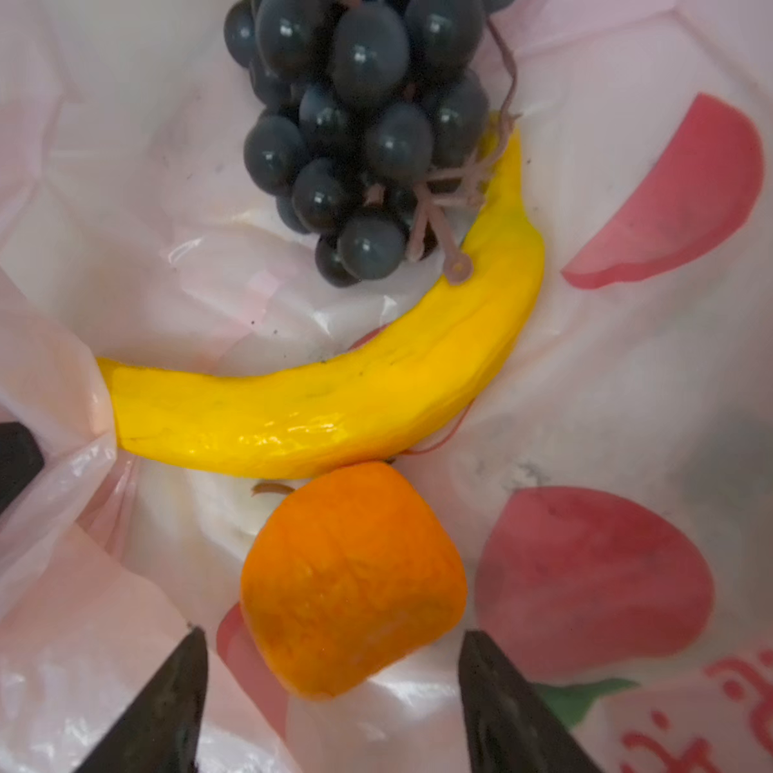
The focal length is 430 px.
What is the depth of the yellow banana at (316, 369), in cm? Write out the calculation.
True span ~ 12.5 cm
Edges: (152, 459), (544, 245)
Apparent span = sqrt((544 - 152)**2 + (459 - 245)**2) = 447 px
Distance = focal length * true span / apparent span = 430 * 12.5 / 447 = 12.0 cm
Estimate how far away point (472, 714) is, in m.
0.083
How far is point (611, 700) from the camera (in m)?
0.087
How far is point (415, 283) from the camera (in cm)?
14.0
